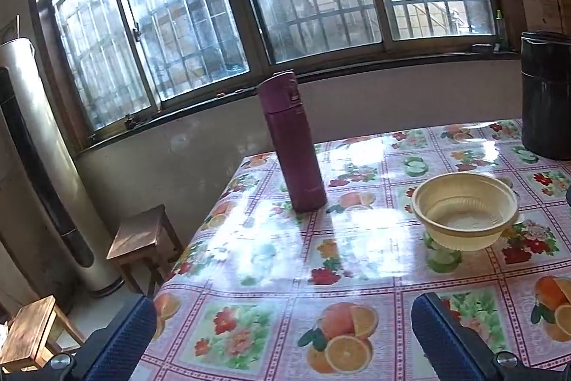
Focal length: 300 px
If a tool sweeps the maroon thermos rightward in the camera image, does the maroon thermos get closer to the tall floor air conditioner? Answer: No.
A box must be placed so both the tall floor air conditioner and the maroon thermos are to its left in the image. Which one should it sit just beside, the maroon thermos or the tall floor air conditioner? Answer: The maroon thermos.
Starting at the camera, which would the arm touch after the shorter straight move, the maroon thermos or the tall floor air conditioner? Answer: The maroon thermos.
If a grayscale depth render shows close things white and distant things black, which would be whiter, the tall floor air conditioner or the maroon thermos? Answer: The maroon thermos.
